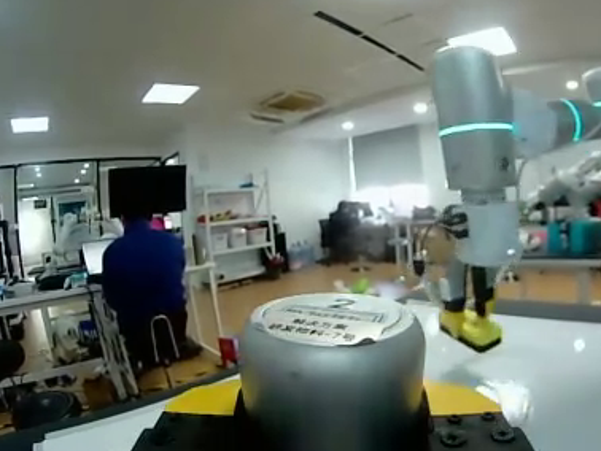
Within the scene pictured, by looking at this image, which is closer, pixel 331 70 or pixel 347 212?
pixel 331 70

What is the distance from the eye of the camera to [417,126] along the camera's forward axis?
5.334m

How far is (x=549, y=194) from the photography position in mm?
1397

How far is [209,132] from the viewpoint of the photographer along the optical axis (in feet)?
17.037

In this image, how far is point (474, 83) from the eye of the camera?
33.8cm

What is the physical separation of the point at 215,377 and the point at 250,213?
5.020 metres

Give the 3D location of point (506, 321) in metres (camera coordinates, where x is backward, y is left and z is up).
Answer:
(-0.616, -0.447, -0.210)

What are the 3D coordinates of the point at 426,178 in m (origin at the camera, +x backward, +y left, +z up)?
(-5.287, -2.084, 0.797)

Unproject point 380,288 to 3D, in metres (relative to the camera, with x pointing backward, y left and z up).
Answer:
(-4.051, -0.991, -0.782)

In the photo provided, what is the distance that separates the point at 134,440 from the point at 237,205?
5.159m

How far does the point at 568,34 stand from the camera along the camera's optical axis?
6.732ft

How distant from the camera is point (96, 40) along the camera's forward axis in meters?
2.188

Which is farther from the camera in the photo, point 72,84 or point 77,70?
point 72,84

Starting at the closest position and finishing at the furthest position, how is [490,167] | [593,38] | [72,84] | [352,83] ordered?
[490,167]
[593,38]
[72,84]
[352,83]

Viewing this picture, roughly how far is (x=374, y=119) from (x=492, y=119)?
537.7cm

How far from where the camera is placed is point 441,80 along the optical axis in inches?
14.45

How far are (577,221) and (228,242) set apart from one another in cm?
453.4

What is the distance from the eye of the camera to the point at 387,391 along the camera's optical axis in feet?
0.224

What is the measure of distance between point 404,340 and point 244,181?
551.1cm

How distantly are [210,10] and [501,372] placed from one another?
276.8 centimetres

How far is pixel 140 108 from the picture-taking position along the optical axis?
400.6cm

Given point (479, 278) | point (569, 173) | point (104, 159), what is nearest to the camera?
point (479, 278)

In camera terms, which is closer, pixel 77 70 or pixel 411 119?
pixel 77 70
